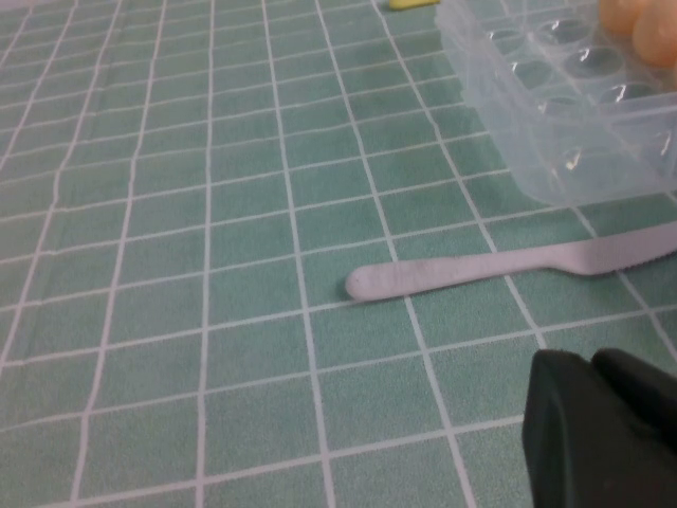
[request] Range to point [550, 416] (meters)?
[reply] 0.097 meters
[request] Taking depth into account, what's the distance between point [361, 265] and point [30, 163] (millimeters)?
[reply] 239 millimeters
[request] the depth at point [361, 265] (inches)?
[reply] 12.2 inches
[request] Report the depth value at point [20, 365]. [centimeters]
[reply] 28.1 centimeters
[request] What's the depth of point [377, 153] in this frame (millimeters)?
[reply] 383 millimeters
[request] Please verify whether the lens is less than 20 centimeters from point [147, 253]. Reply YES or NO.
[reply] NO
